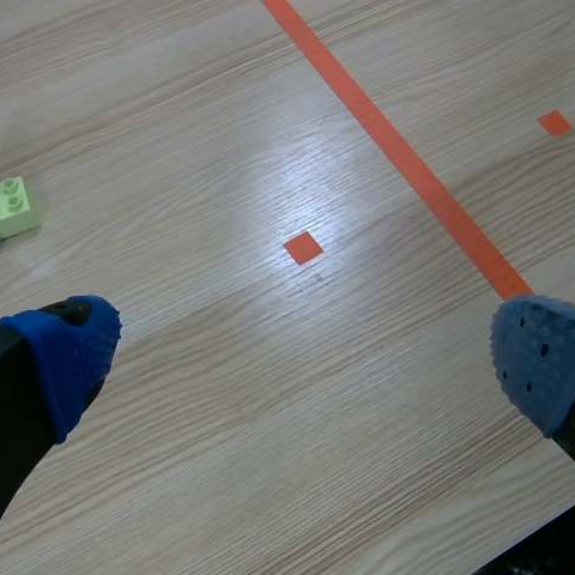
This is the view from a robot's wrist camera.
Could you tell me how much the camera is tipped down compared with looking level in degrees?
68

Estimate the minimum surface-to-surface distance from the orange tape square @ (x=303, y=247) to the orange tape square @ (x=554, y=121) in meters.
0.193

